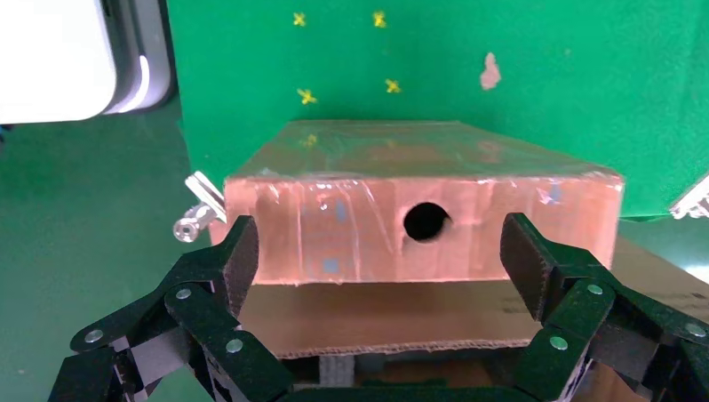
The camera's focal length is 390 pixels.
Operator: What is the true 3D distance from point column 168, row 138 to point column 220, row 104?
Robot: 73 millimetres
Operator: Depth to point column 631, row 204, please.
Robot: 409 millimetres
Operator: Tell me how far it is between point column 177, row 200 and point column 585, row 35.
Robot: 450 millimetres
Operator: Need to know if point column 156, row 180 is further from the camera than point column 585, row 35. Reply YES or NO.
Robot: YES
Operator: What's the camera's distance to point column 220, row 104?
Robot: 396 millimetres
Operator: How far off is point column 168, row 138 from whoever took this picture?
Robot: 415 millimetres
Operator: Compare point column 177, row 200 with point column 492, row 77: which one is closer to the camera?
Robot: Point column 492, row 77
